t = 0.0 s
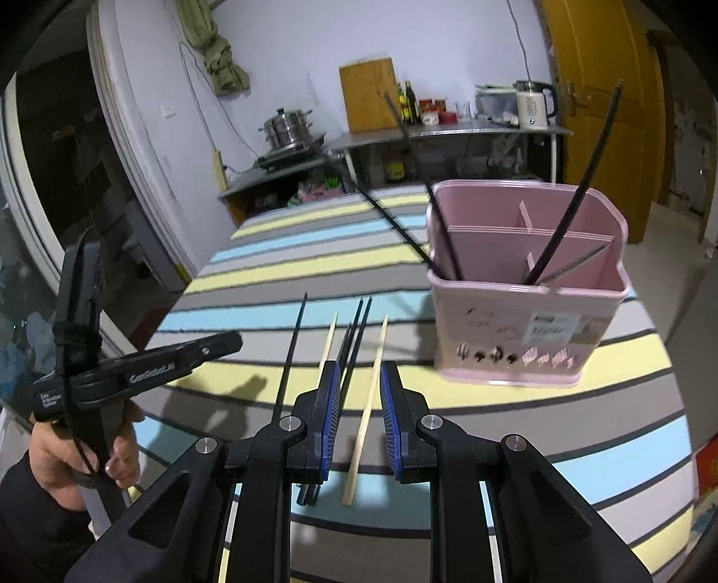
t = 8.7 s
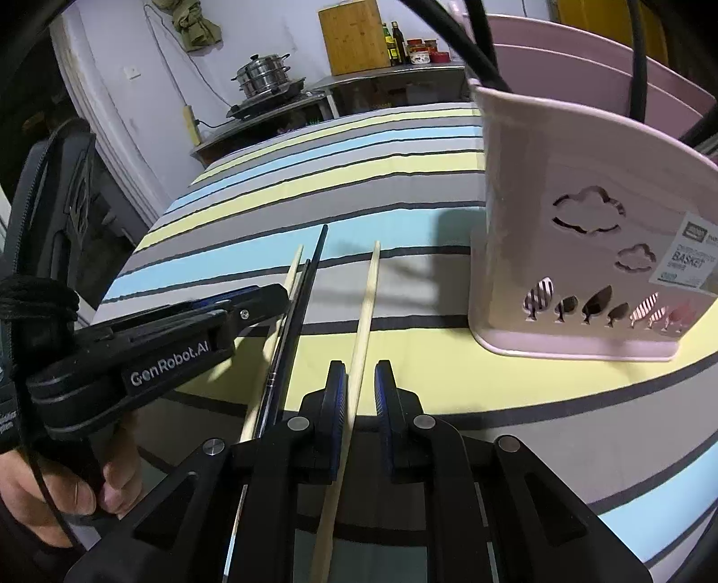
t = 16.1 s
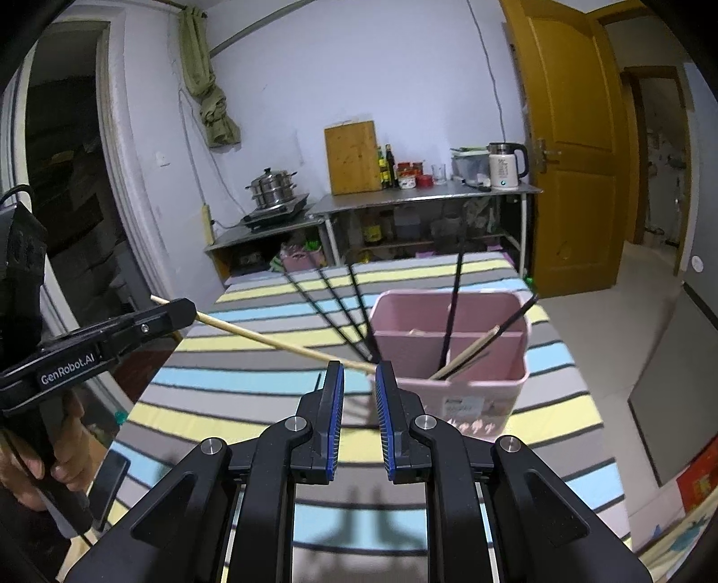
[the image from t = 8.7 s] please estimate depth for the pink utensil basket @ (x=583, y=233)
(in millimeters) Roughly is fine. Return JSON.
{"answer_mm": 57}
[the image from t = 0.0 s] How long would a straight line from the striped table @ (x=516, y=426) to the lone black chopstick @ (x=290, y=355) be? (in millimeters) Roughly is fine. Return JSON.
{"answer_mm": 237}
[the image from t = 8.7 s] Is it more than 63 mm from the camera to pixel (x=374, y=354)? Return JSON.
{"answer": true}
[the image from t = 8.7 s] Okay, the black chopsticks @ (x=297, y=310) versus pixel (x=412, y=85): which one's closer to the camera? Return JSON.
{"answer": "black chopsticks @ (x=297, y=310)"}
